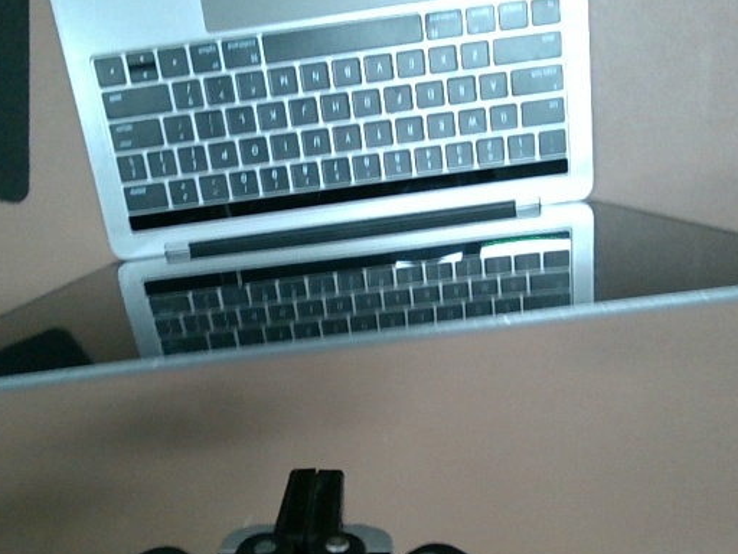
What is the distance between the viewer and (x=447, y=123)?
1.101 feet

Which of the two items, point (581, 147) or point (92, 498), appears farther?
point (92, 498)

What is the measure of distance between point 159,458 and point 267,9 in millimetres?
300

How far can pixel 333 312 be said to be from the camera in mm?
294

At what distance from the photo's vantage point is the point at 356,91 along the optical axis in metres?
0.329

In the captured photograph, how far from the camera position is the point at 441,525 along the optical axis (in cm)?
40.2

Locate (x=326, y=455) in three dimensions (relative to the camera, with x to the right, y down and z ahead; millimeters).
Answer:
(-30, 125, 387)

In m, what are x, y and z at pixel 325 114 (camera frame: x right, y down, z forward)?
(-0.026, -0.096, 0.331)

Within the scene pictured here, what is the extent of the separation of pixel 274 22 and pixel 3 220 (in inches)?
8.22

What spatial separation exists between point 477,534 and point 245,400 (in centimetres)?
19.6

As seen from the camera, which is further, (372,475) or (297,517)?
(372,475)

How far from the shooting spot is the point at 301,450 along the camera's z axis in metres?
0.386

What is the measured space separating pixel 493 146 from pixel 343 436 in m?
0.215

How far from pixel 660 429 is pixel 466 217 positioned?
0.681 feet

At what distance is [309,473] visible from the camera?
0.156 meters

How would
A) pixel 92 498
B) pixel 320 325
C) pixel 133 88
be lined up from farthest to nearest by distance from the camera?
pixel 92 498 > pixel 133 88 > pixel 320 325

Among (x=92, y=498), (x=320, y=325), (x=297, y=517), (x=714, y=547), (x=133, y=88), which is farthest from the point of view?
(x=714, y=547)

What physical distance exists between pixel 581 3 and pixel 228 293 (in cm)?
26.0

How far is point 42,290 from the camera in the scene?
0.355 metres

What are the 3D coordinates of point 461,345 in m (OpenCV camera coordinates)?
(0.062, 0.046, 0.373)

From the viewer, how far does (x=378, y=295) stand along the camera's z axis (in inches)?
11.93

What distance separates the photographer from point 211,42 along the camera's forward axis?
32.0 cm

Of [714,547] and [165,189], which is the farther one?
[714,547]
